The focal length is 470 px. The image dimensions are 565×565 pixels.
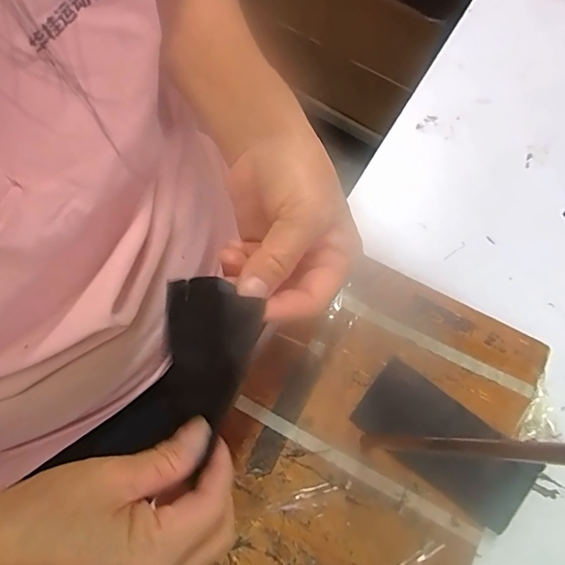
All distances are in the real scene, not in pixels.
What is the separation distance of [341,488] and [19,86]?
0.283m

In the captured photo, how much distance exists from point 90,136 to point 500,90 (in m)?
0.351

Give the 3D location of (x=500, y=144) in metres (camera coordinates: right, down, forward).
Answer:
(0.184, -0.116, 0.398)

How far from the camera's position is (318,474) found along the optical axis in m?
0.308

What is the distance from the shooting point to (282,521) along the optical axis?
0.299 m

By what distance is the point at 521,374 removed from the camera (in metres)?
0.327

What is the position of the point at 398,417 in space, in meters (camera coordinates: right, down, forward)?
(0.078, 0.091, 0.316)

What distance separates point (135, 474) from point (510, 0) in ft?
1.685

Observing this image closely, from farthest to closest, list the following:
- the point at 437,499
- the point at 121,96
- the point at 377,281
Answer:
the point at 377,281 → the point at 437,499 → the point at 121,96

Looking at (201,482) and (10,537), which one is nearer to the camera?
(10,537)

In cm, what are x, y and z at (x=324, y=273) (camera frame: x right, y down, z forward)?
(2.1, -0.4, 23.7)

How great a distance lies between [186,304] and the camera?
22.9 cm

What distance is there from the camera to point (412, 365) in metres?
0.329

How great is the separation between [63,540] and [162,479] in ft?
0.159

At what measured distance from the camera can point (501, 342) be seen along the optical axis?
33.4cm

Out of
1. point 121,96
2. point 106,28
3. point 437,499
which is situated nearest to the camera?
point 106,28

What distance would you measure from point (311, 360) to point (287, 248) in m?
0.135

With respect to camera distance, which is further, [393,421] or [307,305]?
[393,421]

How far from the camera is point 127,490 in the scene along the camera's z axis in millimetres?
213

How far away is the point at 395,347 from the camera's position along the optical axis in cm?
33.2

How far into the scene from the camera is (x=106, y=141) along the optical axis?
0.778 ft

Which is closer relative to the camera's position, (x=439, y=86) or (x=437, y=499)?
(x=437, y=499)

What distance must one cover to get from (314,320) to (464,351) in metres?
0.108
